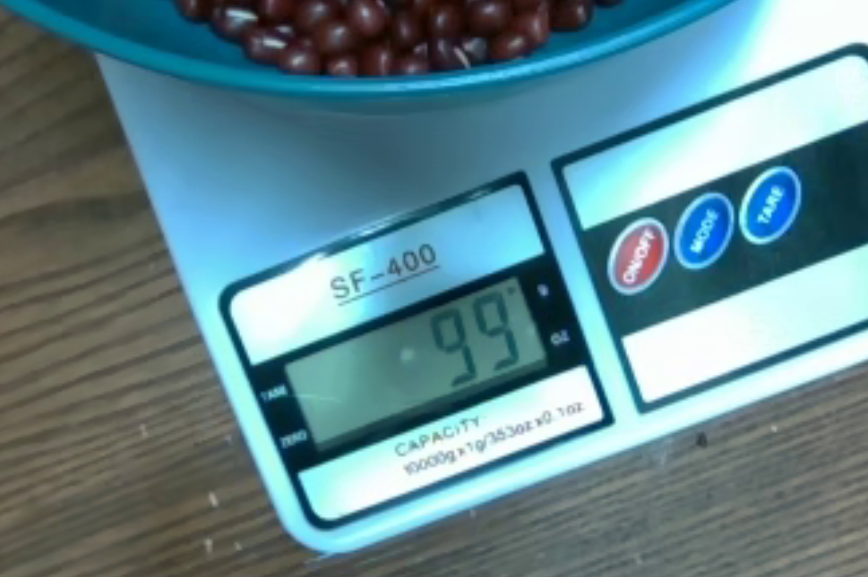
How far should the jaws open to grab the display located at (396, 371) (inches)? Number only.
0.8
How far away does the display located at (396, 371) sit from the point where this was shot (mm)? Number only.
183
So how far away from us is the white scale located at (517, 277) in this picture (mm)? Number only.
180
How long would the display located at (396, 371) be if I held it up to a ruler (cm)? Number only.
5.1
